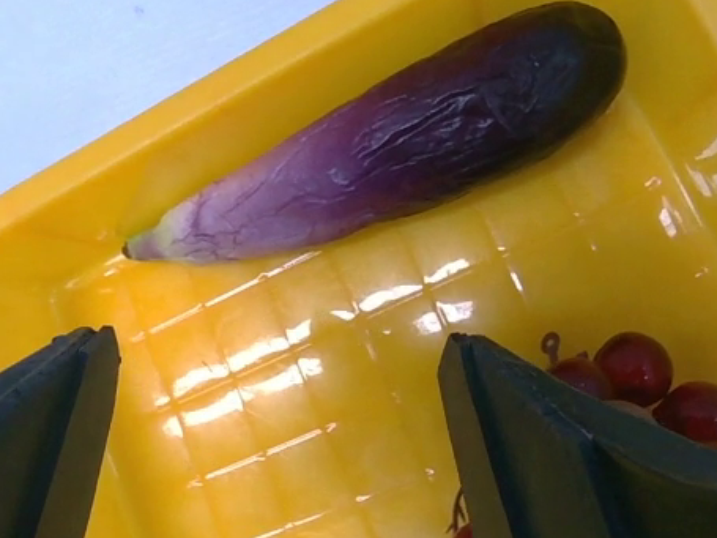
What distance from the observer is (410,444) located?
22.9 cm

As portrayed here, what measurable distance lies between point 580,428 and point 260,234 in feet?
0.46

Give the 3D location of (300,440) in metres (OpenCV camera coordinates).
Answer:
(-0.021, 0.059, 0.237)

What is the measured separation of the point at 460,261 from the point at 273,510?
0.11 meters

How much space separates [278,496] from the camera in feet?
0.78

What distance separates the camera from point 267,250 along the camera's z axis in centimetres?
22.2

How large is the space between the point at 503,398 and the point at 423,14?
11.8cm

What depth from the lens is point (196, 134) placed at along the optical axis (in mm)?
196

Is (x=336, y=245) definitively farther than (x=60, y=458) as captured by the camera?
Yes

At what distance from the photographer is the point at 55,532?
0.11 m

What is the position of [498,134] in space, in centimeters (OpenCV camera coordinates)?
(3.8, -3.7, 19.3)

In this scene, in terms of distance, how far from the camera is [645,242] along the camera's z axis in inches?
8.65

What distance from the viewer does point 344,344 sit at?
236mm

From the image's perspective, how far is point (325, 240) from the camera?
0.721 ft

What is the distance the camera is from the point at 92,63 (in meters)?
0.27

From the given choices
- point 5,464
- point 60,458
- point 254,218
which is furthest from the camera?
point 254,218

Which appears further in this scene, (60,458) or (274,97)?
(274,97)

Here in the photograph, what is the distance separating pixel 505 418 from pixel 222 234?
5.22 inches

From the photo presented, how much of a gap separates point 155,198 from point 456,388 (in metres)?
0.13

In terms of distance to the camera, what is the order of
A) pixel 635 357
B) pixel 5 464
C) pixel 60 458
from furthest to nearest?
1. pixel 635 357
2. pixel 60 458
3. pixel 5 464

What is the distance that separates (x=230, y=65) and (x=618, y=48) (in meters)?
0.11

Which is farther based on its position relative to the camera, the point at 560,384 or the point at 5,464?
the point at 560,384

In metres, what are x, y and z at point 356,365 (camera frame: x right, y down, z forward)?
(-0.001, 0.033, 0.234)
